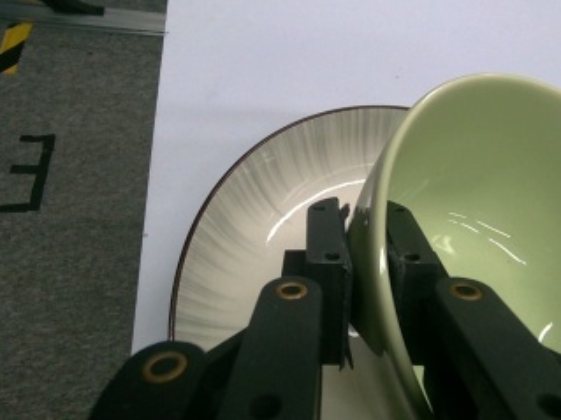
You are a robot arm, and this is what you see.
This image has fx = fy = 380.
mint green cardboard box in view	No
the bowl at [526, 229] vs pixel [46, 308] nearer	The bowl at [526, 229]
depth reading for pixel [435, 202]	5.4 inches
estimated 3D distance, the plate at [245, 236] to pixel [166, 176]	2.0 inches
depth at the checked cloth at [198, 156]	Not in the image
